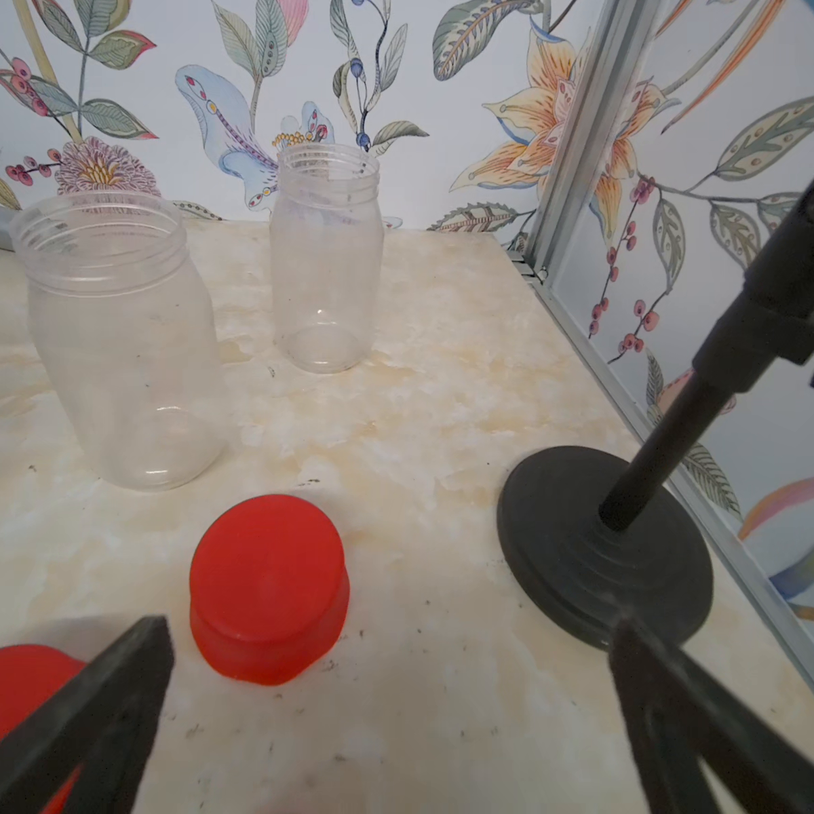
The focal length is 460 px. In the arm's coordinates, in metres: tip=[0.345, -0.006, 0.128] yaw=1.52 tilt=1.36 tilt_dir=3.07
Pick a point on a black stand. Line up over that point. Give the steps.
Black stand: at (599, 543)
Where the gripper would land: (355, 799)
Gap right in the picture ≈ 0.122 m
Gap up in the picture ≈ 0.099 m
Picture right, in the arm's axes = (cos(yaw), sin(yaw)) = (cos(1.52), sin(1.52)) = (0.051, 0.999)
Picture up, in the arm's axes = (-sin(yaw), cos(yaw)) = (-0.999, 0.051)
Move = gap right × picture right + gap up × picture up = 0.122 × (0.051, 0.999) + 0.099 × (-0.999, 0.051) = (-0.093, 0.127) m
Target = tip + move = (0.345, -0.006) + (-0.093, 0.127) = (0.252, 0.121) m
Length of the move = √((-0.093)² + 0.127²) = 0.157 m
Lined up to begin with (within 0.02 m)? 0.157 ≥ 0.02, so no
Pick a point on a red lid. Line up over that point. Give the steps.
Red lid: at (268, 578)
Where the gripper would land: (355, 799)
Gap right in the picture ≈ -0.043 m
Gap up in the picture ≈ 0.061 m
Picture right, in the arm's axes = (cos(yaw), sin(yaw)) = (cos(1.52), sin(1.52)) = (0.051, 0.999)
Picture up, in the arm's axes = (-sin(yaw), cos(yaw)) = (-0.999, 0.051)
Move = gap right × picture right + gap up × picture up = -0.043 × (0.051, 0.999) + 0.061 × (-0.999, 0.051) = (-0.063, -0.040) m
Target = tip + move = (0.345, -0.006) + (-0.063, -0.040) = (0.282, -0.046) m
Length of the move = √((-0.063)² + (-0.040)²) = 0.075 m
Lined up to begin with (within 0.02 m)? 0.075 ≥ 0.02, so no
